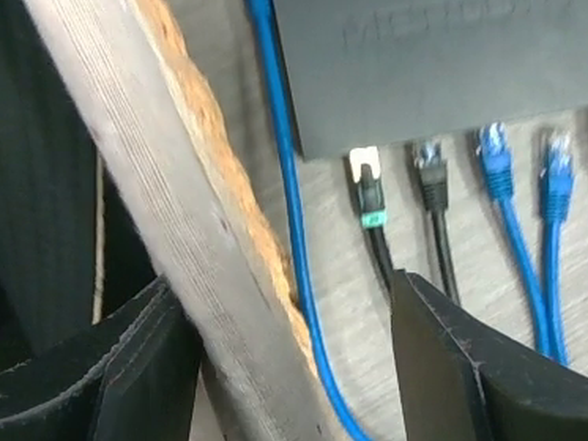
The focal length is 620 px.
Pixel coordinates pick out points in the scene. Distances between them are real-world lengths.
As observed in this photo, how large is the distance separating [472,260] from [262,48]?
0.139 meters

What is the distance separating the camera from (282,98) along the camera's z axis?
10.38 inches

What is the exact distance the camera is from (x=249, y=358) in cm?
12.2

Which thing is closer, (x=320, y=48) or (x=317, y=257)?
(x=320, y=48)

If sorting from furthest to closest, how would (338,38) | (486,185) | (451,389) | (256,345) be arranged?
(486,185) > (338,38) > (256,345) > (451,389)

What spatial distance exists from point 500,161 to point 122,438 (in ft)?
0.731

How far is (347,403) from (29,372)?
23.5cm

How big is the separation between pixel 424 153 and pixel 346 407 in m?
0.128

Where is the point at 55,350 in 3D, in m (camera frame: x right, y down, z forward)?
(-0.036, 0.019, 0.094)

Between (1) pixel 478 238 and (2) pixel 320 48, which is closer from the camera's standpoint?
(2) pixel 320 48

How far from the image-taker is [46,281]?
26.6 centimetres

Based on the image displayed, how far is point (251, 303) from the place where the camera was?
12.0 centimetres

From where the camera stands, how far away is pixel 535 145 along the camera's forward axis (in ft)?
0.941

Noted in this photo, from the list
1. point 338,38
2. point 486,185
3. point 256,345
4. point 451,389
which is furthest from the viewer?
point 486,185

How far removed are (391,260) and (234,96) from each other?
10.3cm

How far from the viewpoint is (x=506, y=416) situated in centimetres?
6.8

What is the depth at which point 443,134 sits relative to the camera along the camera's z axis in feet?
0.862

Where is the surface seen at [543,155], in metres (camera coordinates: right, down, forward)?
(0.118, -0.031, 0.288)

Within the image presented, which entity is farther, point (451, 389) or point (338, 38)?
point (338, 38)

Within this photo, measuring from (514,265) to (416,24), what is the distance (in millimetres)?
124

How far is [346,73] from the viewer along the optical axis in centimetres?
25.6

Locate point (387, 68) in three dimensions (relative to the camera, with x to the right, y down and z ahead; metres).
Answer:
(0.039, -0.064, 0.257)

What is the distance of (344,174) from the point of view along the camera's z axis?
28.6 cm
